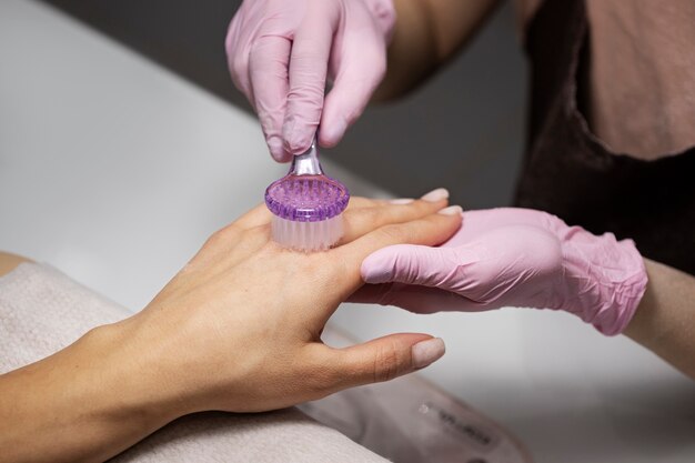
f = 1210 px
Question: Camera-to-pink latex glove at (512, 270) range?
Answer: 636 mm.

